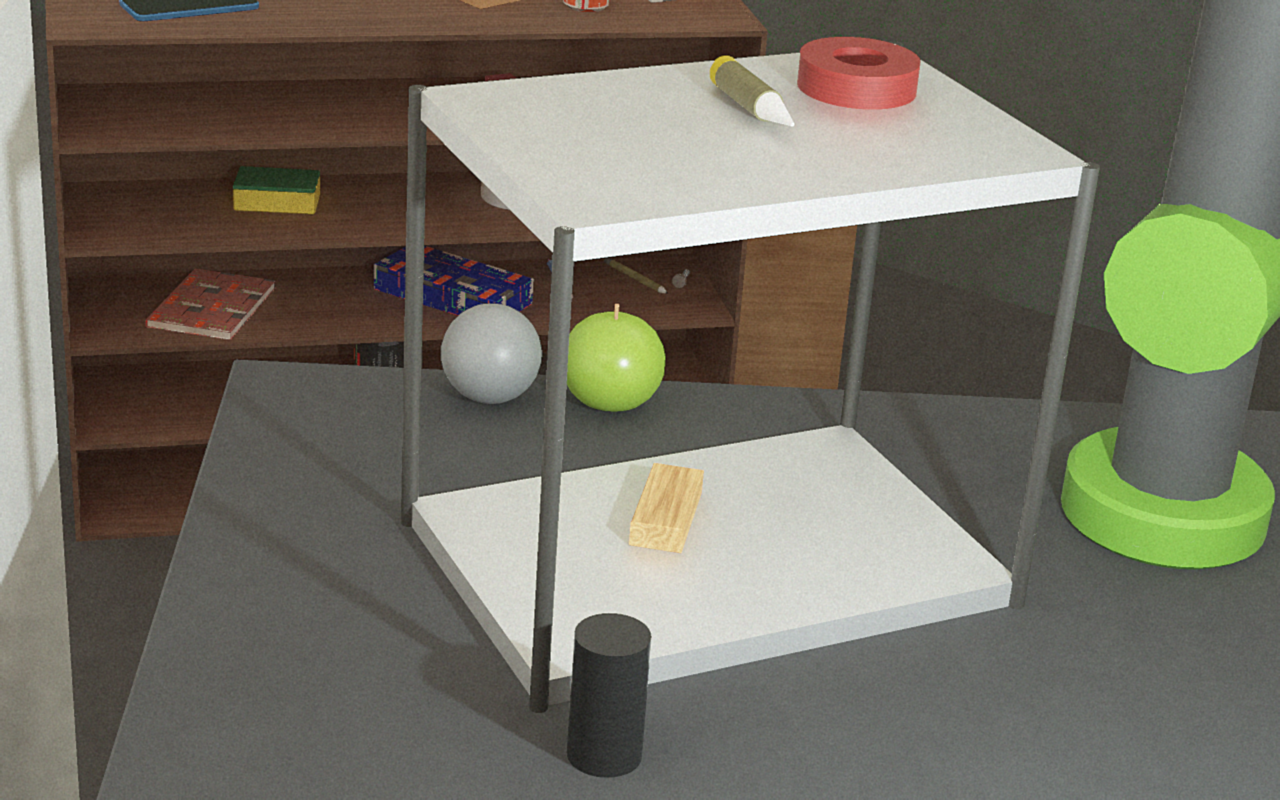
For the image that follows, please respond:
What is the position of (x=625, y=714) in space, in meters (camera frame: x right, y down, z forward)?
(-0.007, 0.159, 1.133)

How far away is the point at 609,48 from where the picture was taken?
3085mm

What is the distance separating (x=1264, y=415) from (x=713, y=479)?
0.425m

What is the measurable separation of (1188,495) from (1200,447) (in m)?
0.034

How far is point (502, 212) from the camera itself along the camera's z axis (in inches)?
118.11

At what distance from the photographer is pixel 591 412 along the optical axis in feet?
4.925

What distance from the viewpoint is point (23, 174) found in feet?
4.705

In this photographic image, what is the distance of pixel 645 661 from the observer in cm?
112.7

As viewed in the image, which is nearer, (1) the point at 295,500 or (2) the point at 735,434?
(1) the point at 295,500

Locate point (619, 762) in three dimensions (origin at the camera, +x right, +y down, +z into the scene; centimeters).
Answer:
(-1.0, 18.5, 114.6)

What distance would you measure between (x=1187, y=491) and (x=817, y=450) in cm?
23.3

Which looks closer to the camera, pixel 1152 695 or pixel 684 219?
pixel 684 219

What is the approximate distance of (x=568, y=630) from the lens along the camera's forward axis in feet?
4.058

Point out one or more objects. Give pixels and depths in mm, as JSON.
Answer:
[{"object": "ball", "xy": [491, 353], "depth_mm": 1461}]

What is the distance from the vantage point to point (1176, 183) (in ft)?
4.286

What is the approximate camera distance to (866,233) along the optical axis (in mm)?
1408

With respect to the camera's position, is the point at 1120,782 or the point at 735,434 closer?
the point at 1120,782

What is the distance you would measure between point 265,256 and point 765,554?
6.255ft
